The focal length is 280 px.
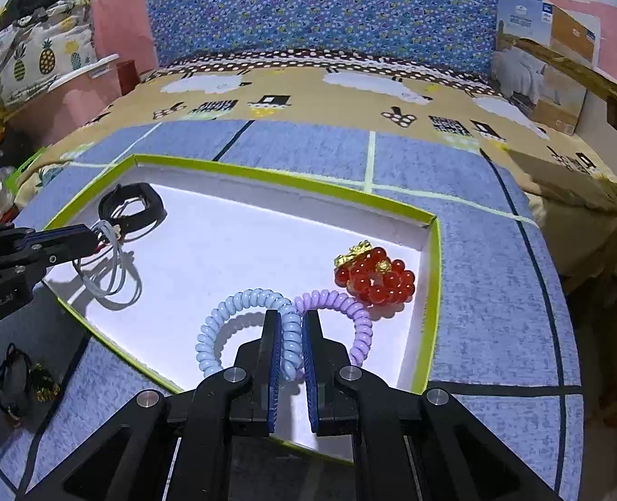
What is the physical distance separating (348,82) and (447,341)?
83.7 cm

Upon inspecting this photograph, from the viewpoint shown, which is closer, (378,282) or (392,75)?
(378,282)

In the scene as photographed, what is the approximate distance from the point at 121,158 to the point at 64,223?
155mm

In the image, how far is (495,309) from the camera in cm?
15.5

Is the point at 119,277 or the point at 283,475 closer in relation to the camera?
the point at 283,475

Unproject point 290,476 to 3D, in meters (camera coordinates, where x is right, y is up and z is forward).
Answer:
(-0.006, -0.103, 0.098)

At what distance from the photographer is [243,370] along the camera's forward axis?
2.97 inches

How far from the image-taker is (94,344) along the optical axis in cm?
13.2

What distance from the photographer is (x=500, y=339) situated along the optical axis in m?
0.141

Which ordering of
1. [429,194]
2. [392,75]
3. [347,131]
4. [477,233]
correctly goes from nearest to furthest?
[477,233] < [429,194] < [347,131] < [392,75]

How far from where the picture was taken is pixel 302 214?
0.208 m

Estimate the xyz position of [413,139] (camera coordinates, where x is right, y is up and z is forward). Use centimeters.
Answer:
(13.0, 13.5, 31.1)

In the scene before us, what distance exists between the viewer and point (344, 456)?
0.338ft

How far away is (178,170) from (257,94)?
1.748ft

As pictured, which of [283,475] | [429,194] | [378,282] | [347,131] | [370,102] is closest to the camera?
[283,475]

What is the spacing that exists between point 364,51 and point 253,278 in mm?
1279

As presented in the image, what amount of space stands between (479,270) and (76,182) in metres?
0.436

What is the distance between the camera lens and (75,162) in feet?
0.968

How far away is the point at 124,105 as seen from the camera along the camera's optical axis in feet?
2.223

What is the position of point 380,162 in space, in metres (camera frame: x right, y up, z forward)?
(0.073, 0.087, 0.267)

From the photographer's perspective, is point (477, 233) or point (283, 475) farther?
point (477, 233)

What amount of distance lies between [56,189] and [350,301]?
1.245 feet

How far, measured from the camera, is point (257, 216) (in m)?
0.211
